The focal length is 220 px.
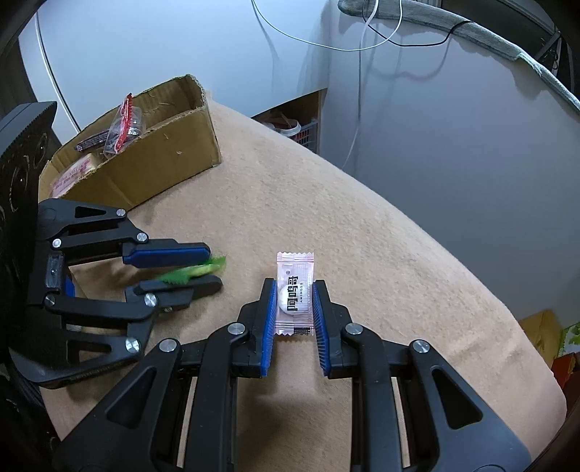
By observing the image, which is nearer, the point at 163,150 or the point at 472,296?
the point at 472,296

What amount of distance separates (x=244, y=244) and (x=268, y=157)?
91 mm

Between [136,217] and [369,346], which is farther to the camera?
[136,217]

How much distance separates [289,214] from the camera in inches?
6.48

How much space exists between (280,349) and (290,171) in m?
0.139

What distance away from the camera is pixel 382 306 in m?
0.126

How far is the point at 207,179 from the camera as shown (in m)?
0.190

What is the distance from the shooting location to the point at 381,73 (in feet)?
1.364

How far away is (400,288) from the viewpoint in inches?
5.14

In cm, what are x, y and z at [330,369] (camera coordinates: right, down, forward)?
(1.3, 4.8, 6.5)

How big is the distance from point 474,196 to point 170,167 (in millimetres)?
597

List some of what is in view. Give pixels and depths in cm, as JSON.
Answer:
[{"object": "pink wrapped candy", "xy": [294, 290], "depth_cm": 12.2}, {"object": "tan-covered desk", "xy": [380, 232], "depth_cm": 15.3}]

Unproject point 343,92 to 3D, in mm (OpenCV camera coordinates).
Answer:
(149, -395, 544)

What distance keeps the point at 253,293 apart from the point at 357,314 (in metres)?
0.065

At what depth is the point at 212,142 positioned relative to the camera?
0.588ft

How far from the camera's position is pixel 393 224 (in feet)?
0.513

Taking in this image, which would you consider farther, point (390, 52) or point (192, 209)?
point (390, 52)

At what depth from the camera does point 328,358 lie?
0.224 ft
